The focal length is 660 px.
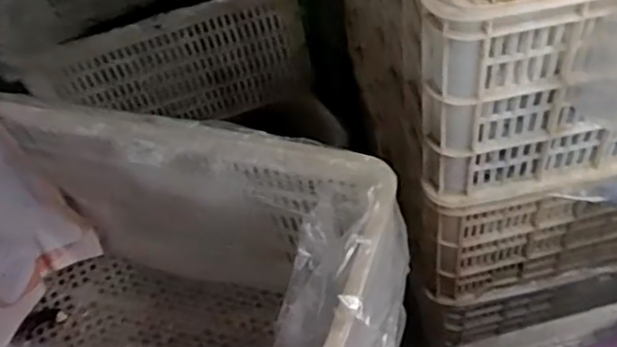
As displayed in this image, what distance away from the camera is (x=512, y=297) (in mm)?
1206

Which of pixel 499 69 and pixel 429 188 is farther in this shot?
pixel 429 188

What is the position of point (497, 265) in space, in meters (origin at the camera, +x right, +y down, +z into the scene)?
(0.324, 0.156, 1.080)

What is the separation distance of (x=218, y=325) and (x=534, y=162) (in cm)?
51.3

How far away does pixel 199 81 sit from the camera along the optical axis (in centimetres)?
163.0

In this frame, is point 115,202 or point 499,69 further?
point 115,202

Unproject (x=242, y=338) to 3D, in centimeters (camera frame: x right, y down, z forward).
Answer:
(-9.3, 24.2, 96.4)

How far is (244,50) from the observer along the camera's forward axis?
159.6 cm

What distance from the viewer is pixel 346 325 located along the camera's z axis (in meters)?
0.60

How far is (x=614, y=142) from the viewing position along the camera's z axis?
86.6cm

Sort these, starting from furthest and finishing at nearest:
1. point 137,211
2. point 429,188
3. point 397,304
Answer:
point 137,211 > point 429,188 > point 397,304

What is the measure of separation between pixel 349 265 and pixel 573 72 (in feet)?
1.10

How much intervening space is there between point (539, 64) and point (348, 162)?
0.24m

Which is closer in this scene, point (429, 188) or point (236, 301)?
point (429, 188)

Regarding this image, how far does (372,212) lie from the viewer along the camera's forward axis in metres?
0.67

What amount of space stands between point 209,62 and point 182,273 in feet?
2.22

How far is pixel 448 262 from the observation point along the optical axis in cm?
104.0

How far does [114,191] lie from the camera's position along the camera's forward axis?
3.194 ft

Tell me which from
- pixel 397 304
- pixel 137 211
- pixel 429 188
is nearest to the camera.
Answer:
pixel 397 304

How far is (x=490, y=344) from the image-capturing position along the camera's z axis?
662mm

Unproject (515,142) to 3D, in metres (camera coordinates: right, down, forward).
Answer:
(0.264, -0.039, 0.815)

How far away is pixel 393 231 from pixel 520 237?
0.40 m

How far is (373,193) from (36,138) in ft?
1.55
